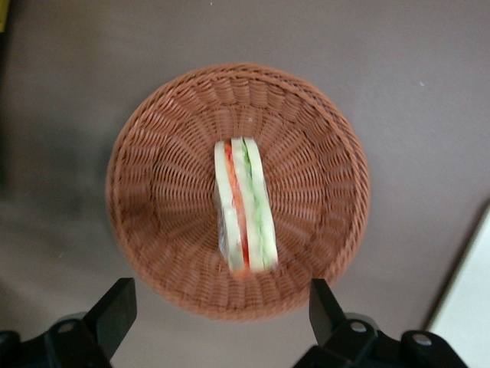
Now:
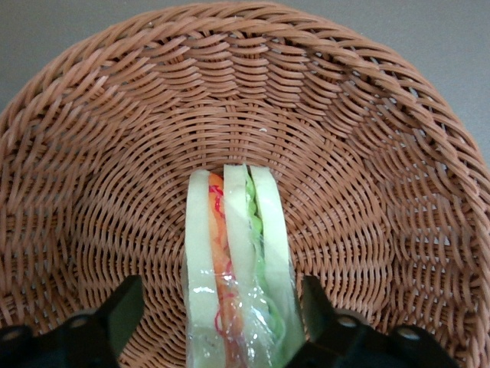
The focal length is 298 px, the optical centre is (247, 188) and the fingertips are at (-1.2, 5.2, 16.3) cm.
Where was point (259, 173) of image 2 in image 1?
[249, 142]
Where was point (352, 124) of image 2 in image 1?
[295, 115]
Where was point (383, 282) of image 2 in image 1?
[320, 198]
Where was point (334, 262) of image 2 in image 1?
[292, 188]
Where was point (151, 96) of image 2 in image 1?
[192, 107]
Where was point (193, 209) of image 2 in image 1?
[217, 161]
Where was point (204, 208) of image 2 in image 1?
[223, 160]
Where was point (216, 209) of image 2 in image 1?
[228, 159]
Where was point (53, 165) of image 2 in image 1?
[150, 135]
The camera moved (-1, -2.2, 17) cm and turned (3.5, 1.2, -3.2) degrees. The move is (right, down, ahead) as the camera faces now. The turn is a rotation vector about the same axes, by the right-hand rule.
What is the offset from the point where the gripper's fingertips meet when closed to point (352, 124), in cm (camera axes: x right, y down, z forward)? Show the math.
Match in image 1: (295, 115)
Lens distortion: small
Without the rotation = (295, 115) rotated by (-3.5, -1.2, 3.2) degrees = (291, 137)
Disparity in x = 291 - 352 = -61 px
Pixels from centre = 291 - 247 = 44 px
Depth = (focal length · move right - pixels from centre · move ahead) / disparity = (298 · (-1) - 44 · 17) / (-61) = (-298 - 748) / (-61) = -1046 / (-61) = 17.1 cm
Right of the camera = (x - centre x) · depth / focal length = (352 - 247) · 17.1 / 298 = 6.0 cm
Down from the camera = (y - centre y) · depth / focal length = (124 - 188) · 17.1 / 298 = -3.7 cm
Offset = (right, down, depth) - fingertips = (6.0, -3.7, 17.1) - (-1.2, 5.2, 16.3) = (7.2, -8.9, 0.8) cm
Between the fingers? no
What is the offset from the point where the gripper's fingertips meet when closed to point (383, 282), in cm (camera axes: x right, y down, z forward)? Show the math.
Match in image 1: (320, 198)
Lens distortion: small
Without the rotation = (320, 198) rotated by (-3.5, -1.2, 3.2) degrees = (313, 220)
Disparity in x = 313 - 383 = -70 px
Pixels from centre = 313 - 247 = 66 px
Depth = (focal length · move right - pixels from centre · move ahead) / disparity = (298 · (-1) - 66 · 17) / (-70) = (-298 - 1122) / (-70) = -1420 / (-70) = 20.3 cm
Right of the camera = (x - centre x) · depth / focal length = (383 - 247) · 20.3 / 298 = 9.3 cm
Down from the camera = (y - centre y) · depth / focal length = (282 - 188) · 20.3 / 298 = 6.4 cm
Offset = (right, down, depth) - fingertips = (9.3, 6.4, 20.3) - (-1.2, 5.2, 16.3) = (10.5, 1.2, 4.0) cm
Between the fingers? no
